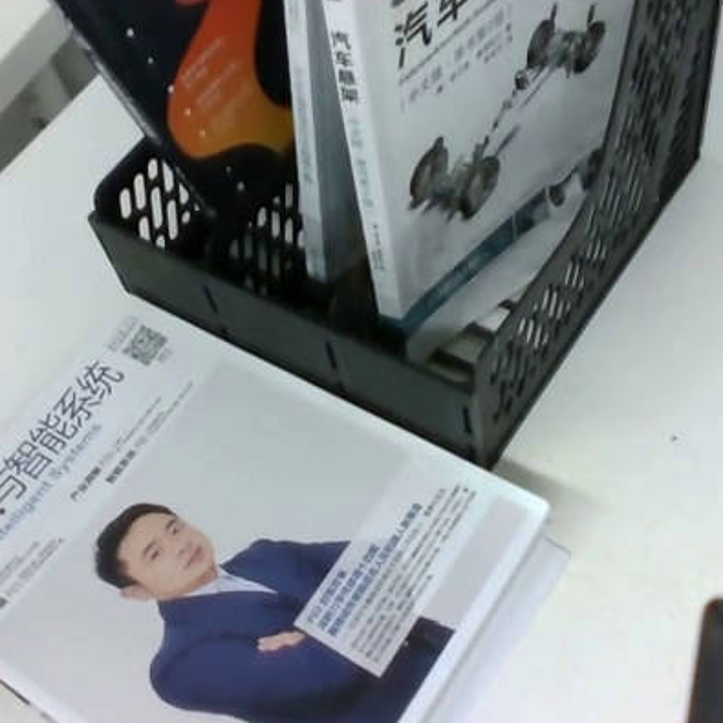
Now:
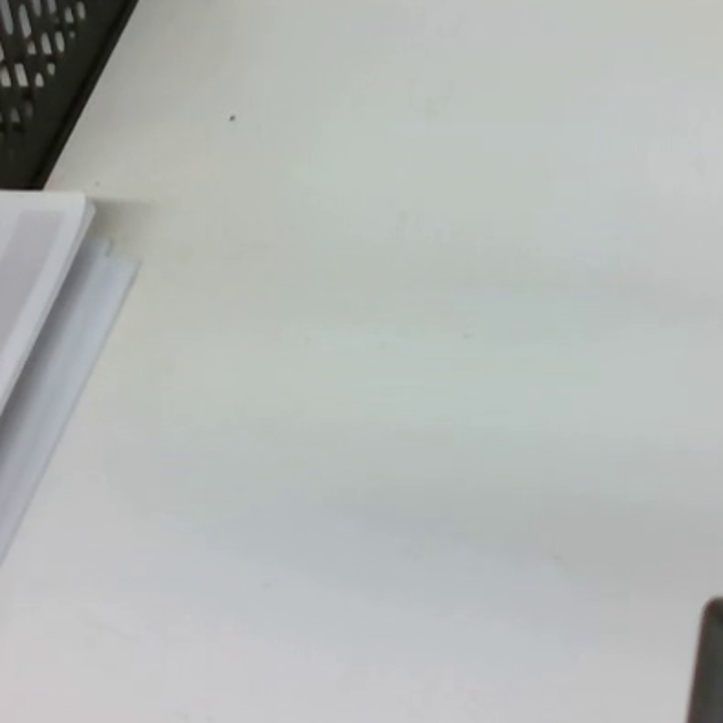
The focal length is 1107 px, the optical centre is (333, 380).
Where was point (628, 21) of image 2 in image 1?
out of view
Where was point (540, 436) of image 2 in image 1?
out of view
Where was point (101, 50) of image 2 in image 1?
[578, 326]
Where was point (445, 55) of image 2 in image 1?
out of view
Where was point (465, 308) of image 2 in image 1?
out of view
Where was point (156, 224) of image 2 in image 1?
[590, 521]
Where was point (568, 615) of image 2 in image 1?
out of view
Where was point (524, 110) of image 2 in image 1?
out of view
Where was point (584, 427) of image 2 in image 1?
out of view
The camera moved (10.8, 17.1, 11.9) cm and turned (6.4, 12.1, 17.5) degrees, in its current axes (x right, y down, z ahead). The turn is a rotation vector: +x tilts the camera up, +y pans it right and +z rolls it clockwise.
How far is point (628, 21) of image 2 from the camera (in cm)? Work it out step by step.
Match in image 1: out of view, so can't triangulate
Depth: about 47.5 cm
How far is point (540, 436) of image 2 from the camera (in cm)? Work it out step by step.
Match in image 1: out of view, so can't triangulate
Depth: about 35.9 cm
